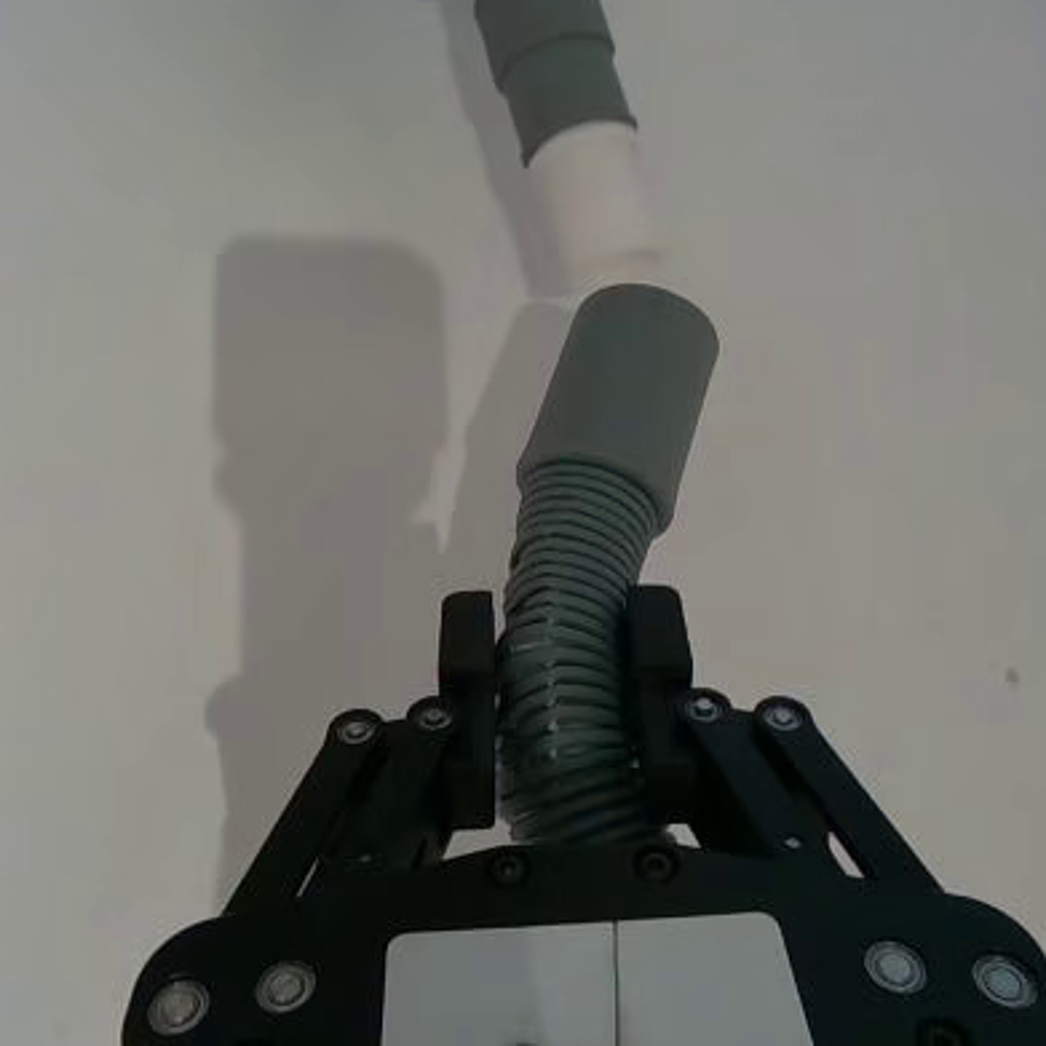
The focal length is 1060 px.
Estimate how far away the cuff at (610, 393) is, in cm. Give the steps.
Actual size ~ 2.6 cm
Edges: (555, 373), (695, 425)
Size in the image = sqrt((695 - 555)**2 + (425 - 373)**2) = 149 px
Distance = focal length * actual size / size in the image = 1060 * 2.6 / 149 = 18.5 cm
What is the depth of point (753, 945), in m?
0.109
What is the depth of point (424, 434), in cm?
26.0
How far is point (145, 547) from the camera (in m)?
0.217
